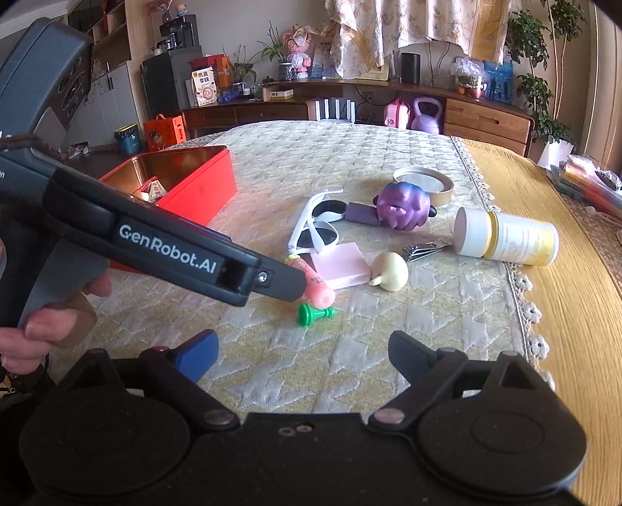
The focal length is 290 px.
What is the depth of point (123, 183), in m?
0.364
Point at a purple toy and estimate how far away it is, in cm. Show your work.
Location: (402, 206)
Edge pixels: (391, 182), (414, 228)
Span in pixels = sqrt((414 - 391)**2 + (228 - 182)**2) = 51 px
Actual span ~ 4.7 cm
Distance = focal length * actual span / span in pixels = 290 * 4.7 / 51 = 26.7 cm
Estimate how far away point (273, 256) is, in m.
0.259
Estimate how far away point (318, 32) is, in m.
1.461
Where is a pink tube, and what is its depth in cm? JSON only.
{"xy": [320, 296], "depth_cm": 19.4}
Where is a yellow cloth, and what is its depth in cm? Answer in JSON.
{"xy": [528, 192], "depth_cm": 34.7}
